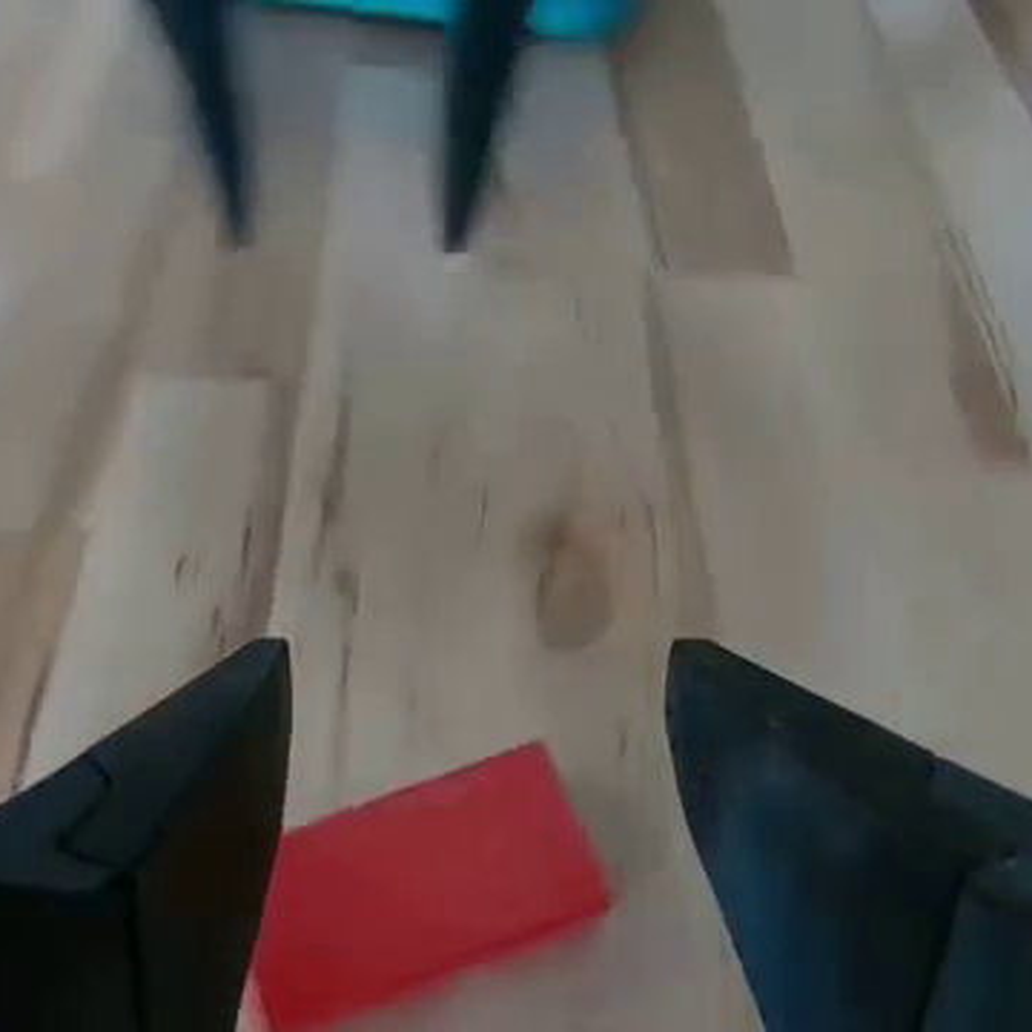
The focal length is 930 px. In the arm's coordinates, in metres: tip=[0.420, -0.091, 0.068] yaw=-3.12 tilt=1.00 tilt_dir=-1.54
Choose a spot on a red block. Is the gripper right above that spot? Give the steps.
Red block: pixel (434, 878)
Spot straight below the gripper: (470, 863)
Offset right in the image ≈ -0.006 m
Offset up in the image ≈ -0.002 m
Image right, in the arm's axes = (cos(yaw), sin(yaw)) = (cos(-3.12), sin(-3.12)) = (-1.000, -0.022)
Image up, in the arm's axes = (-sin(yaw), cos(yaw)) = (0.022, -1.000)
Move = offset right × image right + offset up × image up = -0.006 × (-1.000, -0.022) + (-0.002) × (0.022, -1.000) = (0.006, 0.002) m
Goal = tip + move = (0.420, -0.091) + (0.006, 0.002) = (0.426, -0.089) m
Distance to move = √(0.006² + 0.002²) = 0.006 m
Lined up (within 0.02 m)? 0.006 < 0.02, so yes
